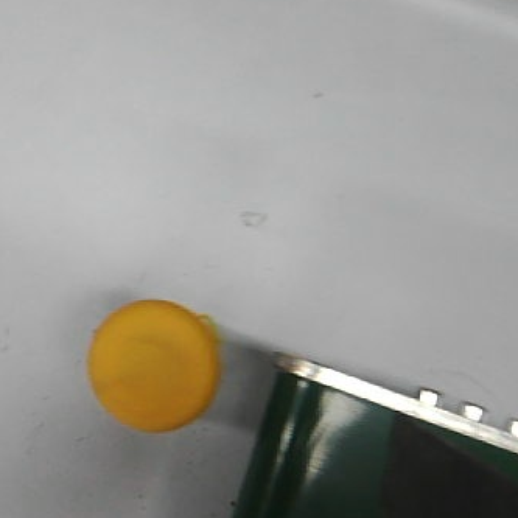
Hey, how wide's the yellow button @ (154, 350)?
38 mm
